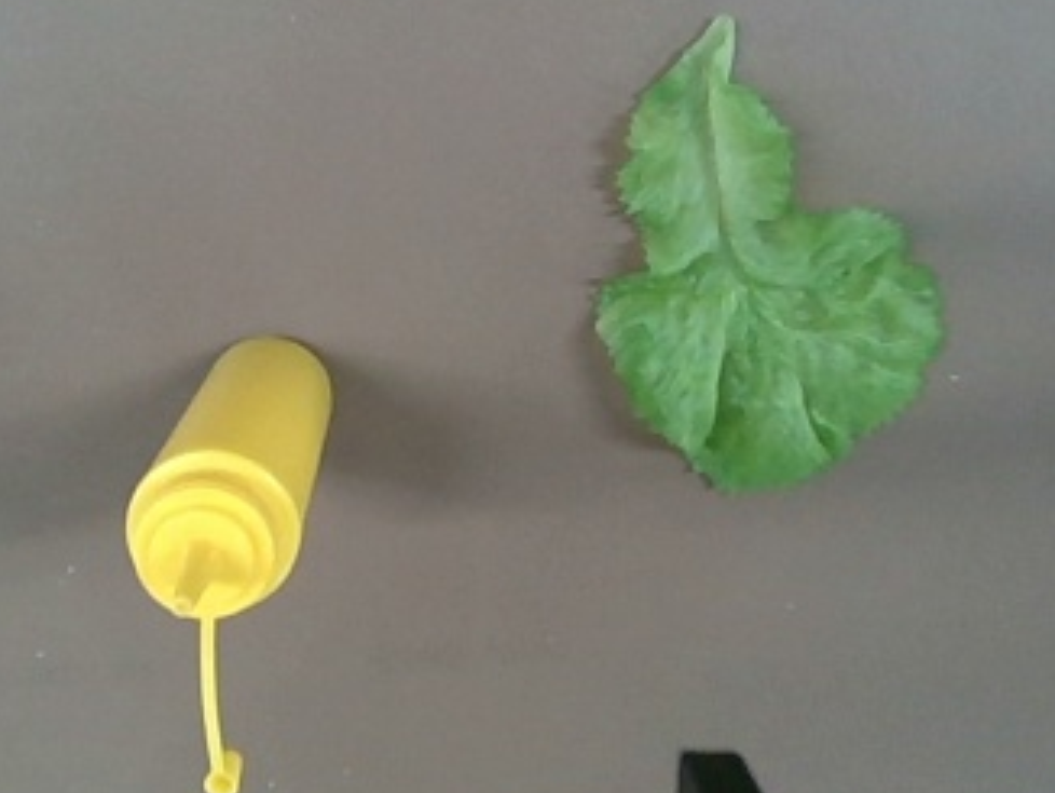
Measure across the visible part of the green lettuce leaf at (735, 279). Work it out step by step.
True size: about 13.9 cm
Opposite edges: (629, 151), (862, 433)
Size in the image = sqrt((862 - 629)^2 + (433 - 151)^2) = 366 px
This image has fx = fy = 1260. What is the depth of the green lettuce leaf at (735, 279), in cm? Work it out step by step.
Depth = focal length * true size / size in the image = 1260 * 13.9 / 366 = 47.9 cm
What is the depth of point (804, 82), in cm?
44.5
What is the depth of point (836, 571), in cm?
49.2
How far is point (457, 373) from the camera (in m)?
0.475
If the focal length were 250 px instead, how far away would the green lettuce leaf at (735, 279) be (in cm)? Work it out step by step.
Depth = focal length * true size / size in the image = 250 * 13.9 / 366 = 9.5 cm
